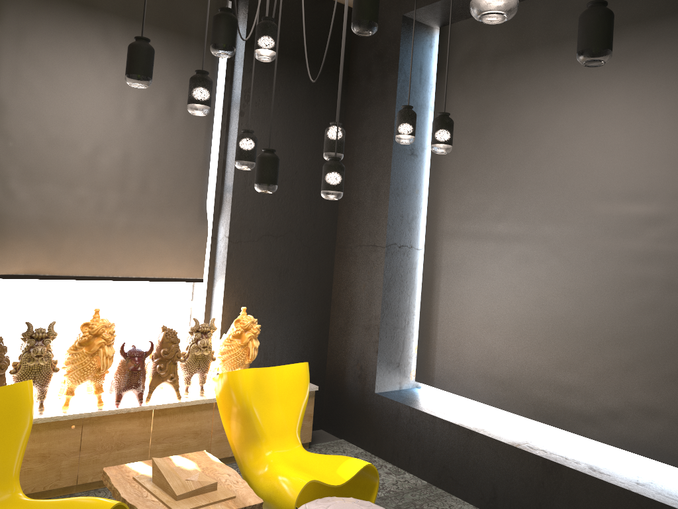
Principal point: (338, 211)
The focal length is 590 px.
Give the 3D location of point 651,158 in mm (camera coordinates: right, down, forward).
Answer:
(1964, -339, 3684)

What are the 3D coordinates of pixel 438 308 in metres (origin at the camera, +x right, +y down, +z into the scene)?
(0.84, 0.82, 4.95)

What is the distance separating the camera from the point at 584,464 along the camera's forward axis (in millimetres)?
3547

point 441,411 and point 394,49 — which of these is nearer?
point 441,411

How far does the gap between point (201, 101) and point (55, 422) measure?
7.27 feet

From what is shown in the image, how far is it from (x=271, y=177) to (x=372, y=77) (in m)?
2.51

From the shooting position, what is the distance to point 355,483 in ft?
11.9

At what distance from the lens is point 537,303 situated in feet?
13.8

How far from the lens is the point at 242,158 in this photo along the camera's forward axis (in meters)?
3.39

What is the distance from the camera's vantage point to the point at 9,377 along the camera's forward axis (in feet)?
13.9

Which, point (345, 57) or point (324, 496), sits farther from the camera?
point (345, 57)

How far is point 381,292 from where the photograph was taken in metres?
4.90

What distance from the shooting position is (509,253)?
14.6 feet

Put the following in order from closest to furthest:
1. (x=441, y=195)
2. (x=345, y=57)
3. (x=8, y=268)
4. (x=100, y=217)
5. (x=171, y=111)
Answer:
1. (x=8, y=268)
2. (x=100, y=217)
3. (x=171, y=111)
4. (x=441, y=195)
5. (x=345, y=57)

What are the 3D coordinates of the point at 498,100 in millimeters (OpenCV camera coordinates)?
(1267, -887, 4660)

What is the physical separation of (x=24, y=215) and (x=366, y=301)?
2.71 m

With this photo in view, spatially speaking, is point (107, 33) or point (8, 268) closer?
point (8, 268)

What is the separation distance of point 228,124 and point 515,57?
7.86 feet

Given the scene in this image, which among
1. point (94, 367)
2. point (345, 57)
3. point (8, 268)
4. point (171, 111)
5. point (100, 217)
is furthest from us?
point (345, 57)

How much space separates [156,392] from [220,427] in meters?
0.53

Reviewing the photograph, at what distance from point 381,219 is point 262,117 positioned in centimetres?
133

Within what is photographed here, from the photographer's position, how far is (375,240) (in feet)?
16.5

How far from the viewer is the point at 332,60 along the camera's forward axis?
540 cm
